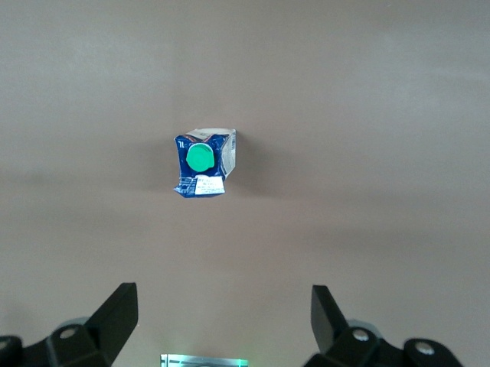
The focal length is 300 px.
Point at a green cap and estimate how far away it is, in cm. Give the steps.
Location: (200, 158)
Edge pixels: (193, 144), (206, 169)
Span in pixels = √((206 - 193)² + (169 - 144)²) = 28 px
Actual span ≈ 3.3 cm
Distance from the camera = focal length × actual span / span in pixels = 300 × 3.3 / 28 = 35.4 cm
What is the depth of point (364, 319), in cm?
62.3
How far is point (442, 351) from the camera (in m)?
0.094
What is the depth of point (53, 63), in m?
0.515
